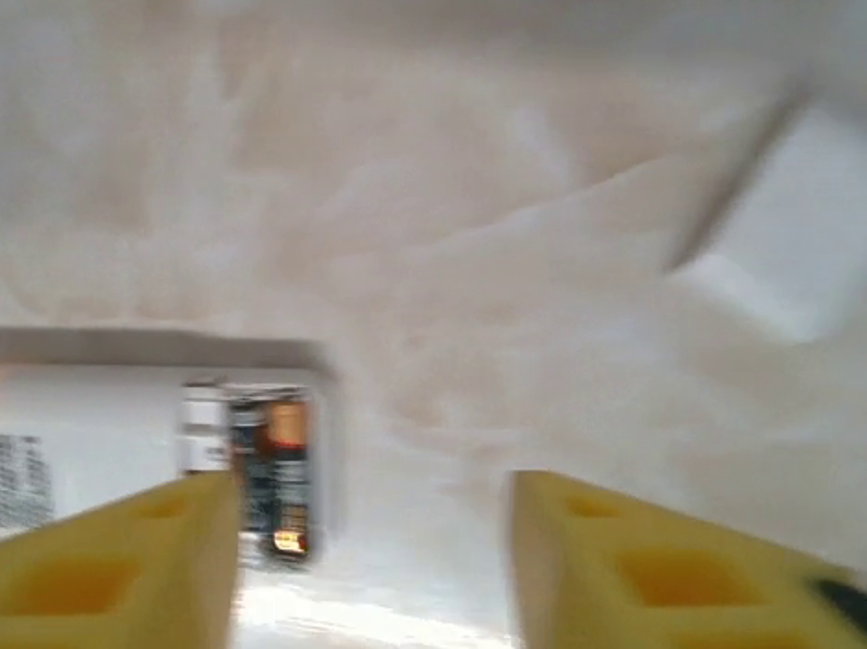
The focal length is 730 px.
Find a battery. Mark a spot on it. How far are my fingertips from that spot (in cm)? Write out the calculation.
Where the fingertips would meet: pixel (376, 506), depth ~ 9.3 cm
Battery: pixel (286, 413), depth ~ 18.5 cm
Forward = object depth - fingertip depth = 18.5 - 9.3 = 9.2 cm
Right of the fingertips ~ -2.2 cm
Down from the fingertips ~ 1.1 cm
Distance = sqrt(forward**2 + right**2 + down**2) = sqrt(9.2**2 + (-2.2)**2 + 1.1**2) = 9.5 cm
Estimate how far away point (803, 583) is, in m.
0.063
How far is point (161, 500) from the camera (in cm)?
8.1
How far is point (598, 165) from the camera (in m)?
0.183
